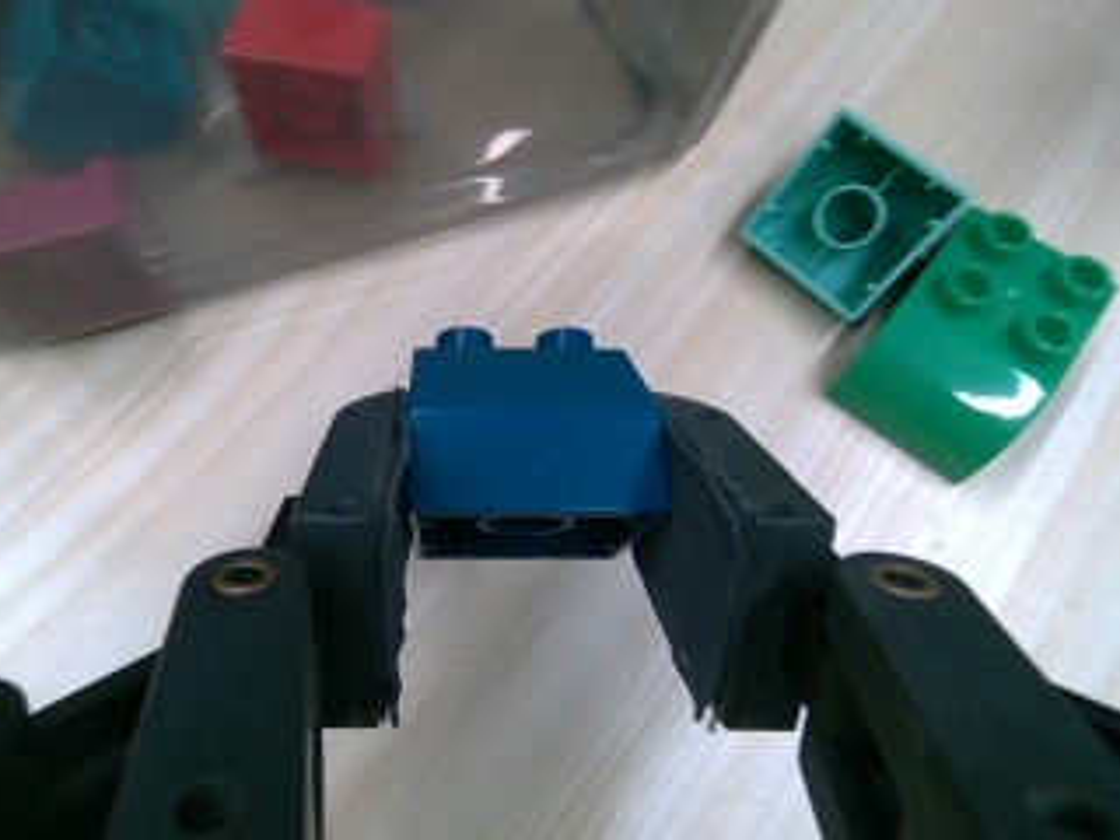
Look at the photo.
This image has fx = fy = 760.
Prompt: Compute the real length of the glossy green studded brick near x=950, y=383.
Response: ~52 millimetres.

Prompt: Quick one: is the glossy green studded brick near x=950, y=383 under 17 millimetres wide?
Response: No.

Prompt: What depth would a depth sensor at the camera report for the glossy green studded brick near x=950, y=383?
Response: ~147 millimetres.

